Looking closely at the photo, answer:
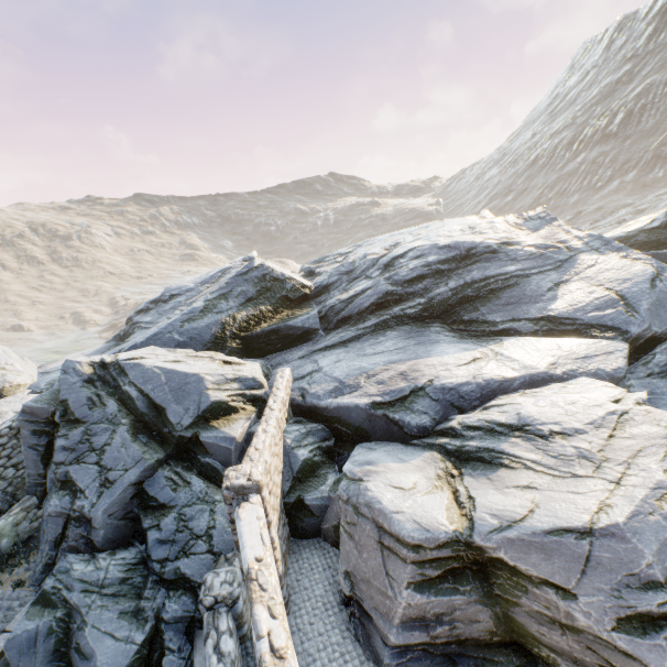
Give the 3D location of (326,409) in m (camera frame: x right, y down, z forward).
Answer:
(-0.22, 2.27, 10.41)

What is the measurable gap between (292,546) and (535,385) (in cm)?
737

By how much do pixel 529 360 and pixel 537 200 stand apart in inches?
3274

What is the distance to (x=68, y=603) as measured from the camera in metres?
6.89

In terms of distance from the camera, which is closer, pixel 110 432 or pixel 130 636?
pixel 130 636

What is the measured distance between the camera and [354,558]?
6.94 m

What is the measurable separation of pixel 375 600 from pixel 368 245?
17.9m

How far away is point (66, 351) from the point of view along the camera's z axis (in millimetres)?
61216

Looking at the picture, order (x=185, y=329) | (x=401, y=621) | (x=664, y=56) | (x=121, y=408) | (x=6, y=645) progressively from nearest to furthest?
(x=401, y=621) < (x=6, y=645) < (x=121, y=408) < (x=185, y=329) < (x=664, y=56)

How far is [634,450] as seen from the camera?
5.91 metres

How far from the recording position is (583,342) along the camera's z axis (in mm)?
10281

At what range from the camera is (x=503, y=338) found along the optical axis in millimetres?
11890

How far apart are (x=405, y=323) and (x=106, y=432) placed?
10382 mm

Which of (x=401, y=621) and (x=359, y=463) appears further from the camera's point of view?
(x=359, y=463)

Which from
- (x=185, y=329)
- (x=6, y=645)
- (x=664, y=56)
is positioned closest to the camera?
(x=6, y=645)

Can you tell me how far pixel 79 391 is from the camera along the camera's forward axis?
9.45 meters

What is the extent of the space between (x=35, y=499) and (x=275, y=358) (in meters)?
8.67

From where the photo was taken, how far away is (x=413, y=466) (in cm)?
797

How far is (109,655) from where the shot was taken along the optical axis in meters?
6.47

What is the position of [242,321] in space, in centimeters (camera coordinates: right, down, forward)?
(-380, -48, 1466)

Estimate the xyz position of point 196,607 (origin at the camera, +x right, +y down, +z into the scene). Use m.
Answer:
(-2.75, 5.49, 6.97)

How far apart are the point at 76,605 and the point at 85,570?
58 centimetres
